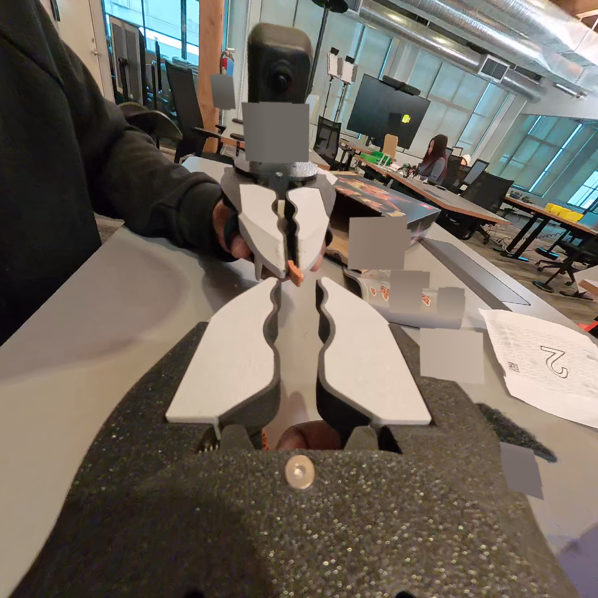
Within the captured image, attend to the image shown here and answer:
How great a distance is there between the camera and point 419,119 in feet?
16.366

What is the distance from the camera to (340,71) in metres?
3.670

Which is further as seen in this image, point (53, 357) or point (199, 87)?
point (199, 87)

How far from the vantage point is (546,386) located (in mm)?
280

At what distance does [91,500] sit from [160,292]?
229 millimetres

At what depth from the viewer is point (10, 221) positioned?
17.3 cm

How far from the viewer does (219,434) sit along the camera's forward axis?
63 millimetres

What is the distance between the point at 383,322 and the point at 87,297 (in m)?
0.253

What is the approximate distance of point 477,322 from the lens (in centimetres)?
36.9

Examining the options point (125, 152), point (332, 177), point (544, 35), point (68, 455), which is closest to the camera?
point (68, 455)

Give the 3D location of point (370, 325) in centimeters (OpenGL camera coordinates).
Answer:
(2.7, -1.0, -9.5)

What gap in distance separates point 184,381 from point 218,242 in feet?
0.811

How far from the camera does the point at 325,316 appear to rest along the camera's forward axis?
0.099 metres

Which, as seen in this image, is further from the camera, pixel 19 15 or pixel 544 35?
pixel 544 35

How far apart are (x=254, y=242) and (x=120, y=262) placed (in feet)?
0.643

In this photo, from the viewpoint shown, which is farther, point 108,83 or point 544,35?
point 544,35

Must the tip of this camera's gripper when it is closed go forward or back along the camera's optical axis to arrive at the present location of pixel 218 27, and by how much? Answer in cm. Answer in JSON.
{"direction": "forward", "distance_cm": 194.6}

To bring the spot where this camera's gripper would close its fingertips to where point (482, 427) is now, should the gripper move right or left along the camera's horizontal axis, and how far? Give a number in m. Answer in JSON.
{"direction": "right", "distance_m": 0.046}

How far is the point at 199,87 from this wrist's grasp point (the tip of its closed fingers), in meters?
3.064

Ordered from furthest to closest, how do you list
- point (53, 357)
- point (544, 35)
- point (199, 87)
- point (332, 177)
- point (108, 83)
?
point (544, 35) → point (108, 83) → point (199, 87) → point (332, 177) → point (53, 357)

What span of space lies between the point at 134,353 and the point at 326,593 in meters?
0.203

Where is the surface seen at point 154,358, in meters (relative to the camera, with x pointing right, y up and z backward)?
(-0.111, -0.046, -0.193)

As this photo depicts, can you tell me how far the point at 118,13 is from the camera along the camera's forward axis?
3.866 metres

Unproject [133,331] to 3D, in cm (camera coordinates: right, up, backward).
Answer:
(-13.7, -2.7, -20.7)

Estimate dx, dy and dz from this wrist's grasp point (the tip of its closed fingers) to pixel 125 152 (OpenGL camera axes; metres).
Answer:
(-0.208, 0.167, -0.158)

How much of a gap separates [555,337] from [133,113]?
0.725m

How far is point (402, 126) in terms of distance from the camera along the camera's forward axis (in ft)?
16.388
